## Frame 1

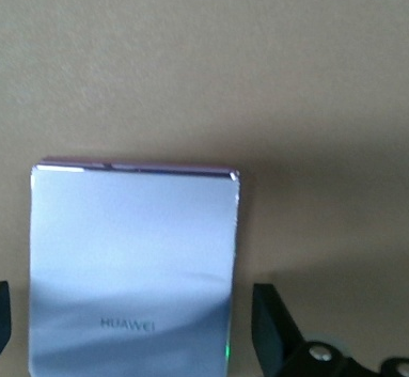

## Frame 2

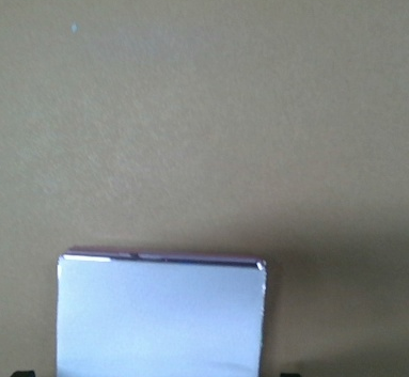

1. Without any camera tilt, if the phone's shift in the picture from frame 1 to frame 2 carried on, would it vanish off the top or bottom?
Bottom
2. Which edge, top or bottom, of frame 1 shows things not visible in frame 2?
Bottom
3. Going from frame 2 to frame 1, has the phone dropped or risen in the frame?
Risen
